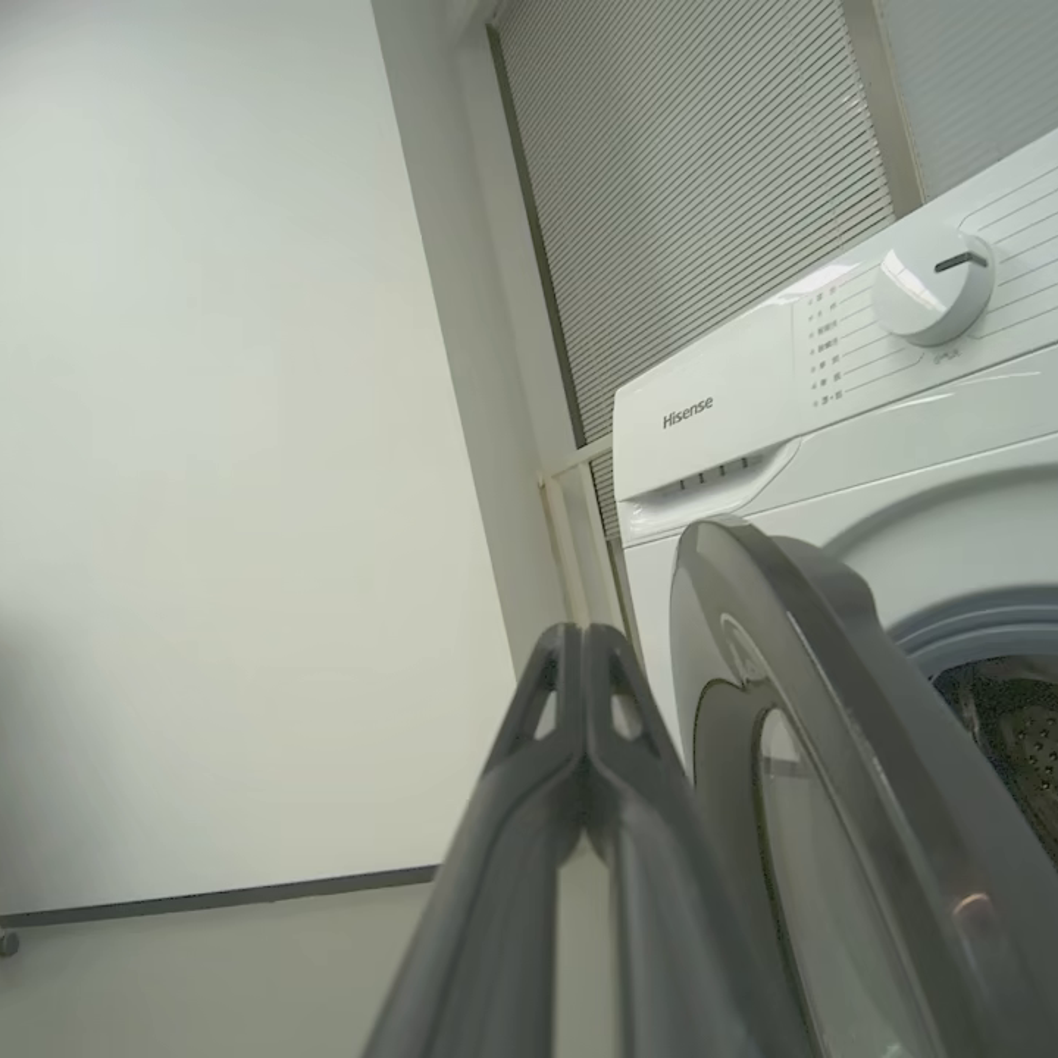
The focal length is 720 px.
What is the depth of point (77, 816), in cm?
196.8
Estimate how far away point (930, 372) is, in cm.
35.2
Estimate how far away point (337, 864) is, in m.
1.759
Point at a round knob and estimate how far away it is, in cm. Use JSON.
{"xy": [938, 262], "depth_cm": 33.2}
